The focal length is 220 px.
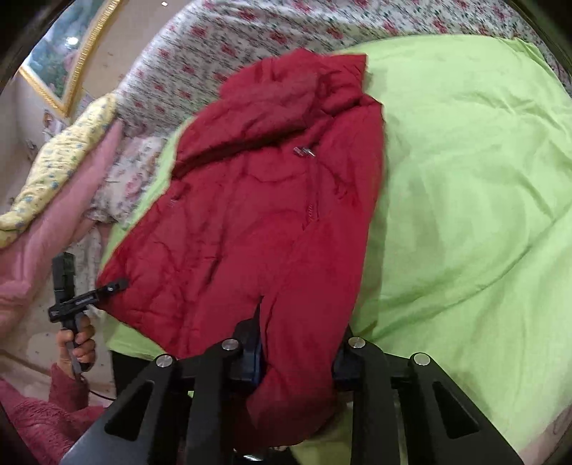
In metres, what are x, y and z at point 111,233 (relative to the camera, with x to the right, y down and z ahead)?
(-0.675, -0.044, 0.632)

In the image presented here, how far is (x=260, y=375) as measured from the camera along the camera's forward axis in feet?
0.242

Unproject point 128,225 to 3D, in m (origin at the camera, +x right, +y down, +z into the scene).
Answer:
(-0.525, -0.066, 0.576)

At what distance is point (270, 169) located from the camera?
27.5 cm

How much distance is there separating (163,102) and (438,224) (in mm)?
863

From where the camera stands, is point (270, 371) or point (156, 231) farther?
point (156, 231)

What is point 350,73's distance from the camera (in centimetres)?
26.4

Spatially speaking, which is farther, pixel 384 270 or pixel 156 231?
pixel 156 231

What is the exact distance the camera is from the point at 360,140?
0.594 feet

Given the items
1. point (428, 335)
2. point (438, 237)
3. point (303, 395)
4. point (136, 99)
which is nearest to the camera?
point (303, 395)

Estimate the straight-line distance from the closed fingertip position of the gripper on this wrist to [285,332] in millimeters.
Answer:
42

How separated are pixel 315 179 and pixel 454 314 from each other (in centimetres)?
17.0

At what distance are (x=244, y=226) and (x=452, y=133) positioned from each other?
0.256 metres

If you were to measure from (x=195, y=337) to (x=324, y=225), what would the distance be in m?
0.163

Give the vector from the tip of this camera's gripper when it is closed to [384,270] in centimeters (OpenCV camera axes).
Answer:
(7.2, -1.7, 3.0)

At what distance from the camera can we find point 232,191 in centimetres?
30.2

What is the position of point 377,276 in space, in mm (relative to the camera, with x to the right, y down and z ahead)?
(67, 24, 160)

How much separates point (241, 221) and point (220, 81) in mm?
561

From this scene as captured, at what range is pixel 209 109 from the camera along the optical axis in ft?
1.334

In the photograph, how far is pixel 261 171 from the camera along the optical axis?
0.289 metres

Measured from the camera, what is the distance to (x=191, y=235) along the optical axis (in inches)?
11.72

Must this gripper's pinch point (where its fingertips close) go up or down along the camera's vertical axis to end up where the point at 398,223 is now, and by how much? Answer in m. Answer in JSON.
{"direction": "up", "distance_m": 0.055}

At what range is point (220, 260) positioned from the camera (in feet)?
0.818

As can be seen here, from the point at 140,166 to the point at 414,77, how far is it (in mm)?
837

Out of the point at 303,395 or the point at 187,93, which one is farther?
the point at 187,93

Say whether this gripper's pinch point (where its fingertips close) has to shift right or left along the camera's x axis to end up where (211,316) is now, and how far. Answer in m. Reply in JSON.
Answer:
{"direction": "left", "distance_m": 0.075}

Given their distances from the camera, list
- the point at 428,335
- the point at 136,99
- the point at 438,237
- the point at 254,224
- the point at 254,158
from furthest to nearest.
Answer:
the point at 136,99, the point at 254,158, the point at 254,224, the point at 438,237, the point at 428,335
